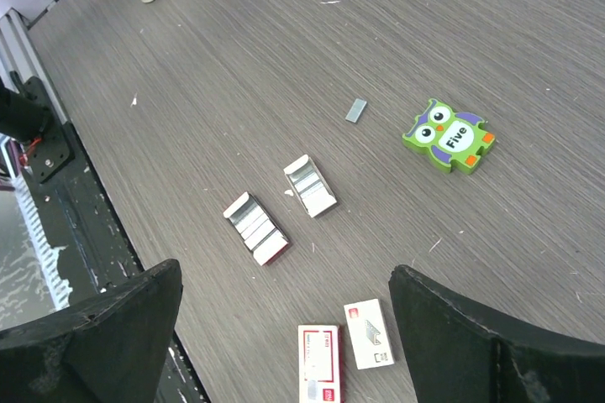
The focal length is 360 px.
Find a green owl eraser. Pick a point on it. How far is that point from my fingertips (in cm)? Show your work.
Where the fingertips would meet: pixel (279, 249), depth ≈ 14.9 cm
Green owl eraser: pixel (446, 136), depth ≈ 33.0 cm
Ahead = object depth - fingertip depth = 33.0 - 14.9 = 18.1 cm
Right of the fingertips ≈ 14.9 cm
Down from the fingertips ≈ -8.1 cm
Straight-line distance = sqrt(ahead^2 + right^2 + down^2) = sqrt(18.1^2 + 14.9^2 + (-8.1)^2) = 24.8 cm
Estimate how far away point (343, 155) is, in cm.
37.5
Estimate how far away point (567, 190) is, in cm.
30.1
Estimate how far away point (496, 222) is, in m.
0.314
